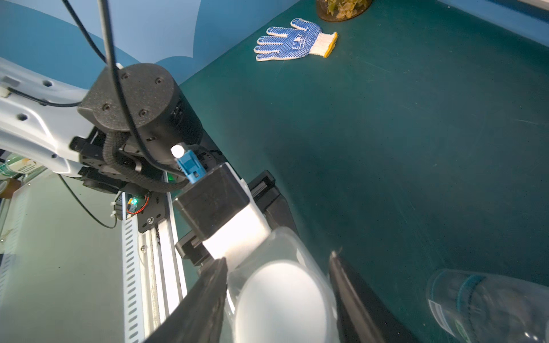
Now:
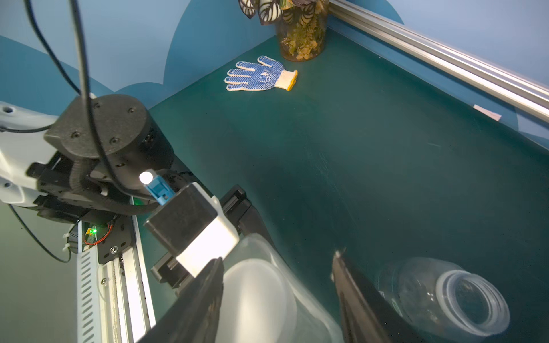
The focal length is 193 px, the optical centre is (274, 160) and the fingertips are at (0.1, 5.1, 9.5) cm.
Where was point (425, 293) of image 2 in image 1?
[520, 331]
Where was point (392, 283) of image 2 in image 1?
[458, 301]
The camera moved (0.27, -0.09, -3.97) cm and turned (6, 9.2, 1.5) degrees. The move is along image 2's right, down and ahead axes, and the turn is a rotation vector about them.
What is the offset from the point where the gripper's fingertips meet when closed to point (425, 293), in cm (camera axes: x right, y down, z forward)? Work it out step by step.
Same point in image 1: (520, 331)
Lens distortion: small
Without the rotation = (520, 331) rotated by (-6, -9.2, -1.5) degrees = (473, 330)
Parallax in x = 473 - 425 = 48 px
Pixels from centre = 473 - 274 = 199 px
Depth = (focal length · move right - pixels from centre · move ahead) / parallax = (193 · 0.27 - 199 · (-3.97)) / 48 = (52.11 - (-790.03)) / 48 = 842.14 / 48 = 17.5 cm
Right of the camera ≈ 13.7 cm
Down from the camera ≈ 11.3 cm
Offset = (right, down, depth) - fingertips = (13.7, 11.3, 17.5) - (0.1, 5.1, 9.5) = (13.6, 6.2, 8.0) cm
Between the fingers? no
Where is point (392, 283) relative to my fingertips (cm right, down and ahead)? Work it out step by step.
Same point in image 1: (458, 301)
Lens distortion: small
Without the rotation = (458, 301) rotated by (-6, -9.2, -1.5) degrees = (421, 308)
Parallax in x = 421 - 392 = 29 px
Pixels from centre = 421 - 274 = 147 px
Depth = (focal length · move right - pixels from centre · move ahead) / parallax = (193 · 0.27 - 147 · (-3.97)) / 29 = (52.11 - (-583.59)) / 29 = 635.7 / 29 = 21.9 cm
Right of the camera ≈ 13.4 cm
Down from the camera ≈ 13.1 cm
Offset = (right, down, depth) - fingertips = (13.4, 13.1, 21.9) - (0.1, 5.1, 9.5) = (13.3, 8.0, 12.4) cm
Between the fingers? no
